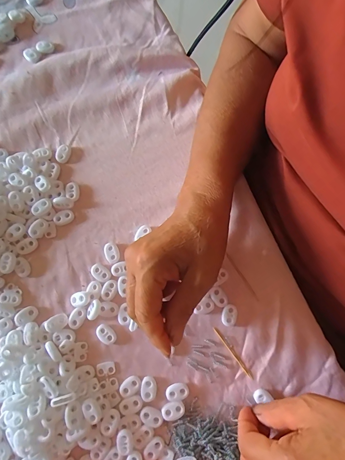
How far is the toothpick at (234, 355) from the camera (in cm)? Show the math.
Endpoints: (214, 327), (252, 379)
Physical size ≈ 6.6 cm
Size in the image = √((252 − 214)² + (379 − 327)²) = 64 px
Focal length ≈ 280 px
Depth = focal length × physical size ÷ size in the image = 280 × 6.6 ÷ 64 = 28.9 cm
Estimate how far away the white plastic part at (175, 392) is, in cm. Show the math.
Endpoints: (165, 392), (189, 392)
Physical size ≈ 2.3 cm
Size in the image = 189 − 165 = 24 px
Depth = focal length × physical size ÷ size in the image = 280 × 2.3 ÷ 24 = 26.8 cm
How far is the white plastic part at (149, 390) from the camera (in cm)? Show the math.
Endpoints: (149, 376), (147, 402)
Physical size ≈ 2.6 cm
Size in the image = √((149 − 147)² + (402 − 376)²) = 26 px
Depth = focal length × physical size ÷ size in the image = 280 × 2.6 ÷ 26 = 28.0 cm
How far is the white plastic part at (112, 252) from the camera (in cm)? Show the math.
Endpoints: (111, 242), (111, 264)
Physical size ≈ 2.4 cm
Size in the image = 264 − 242 = 22 px
Depth = focal length × physical size ÷ size in the image = 280 × 2.4 ÷ 22 = 30.5 cm
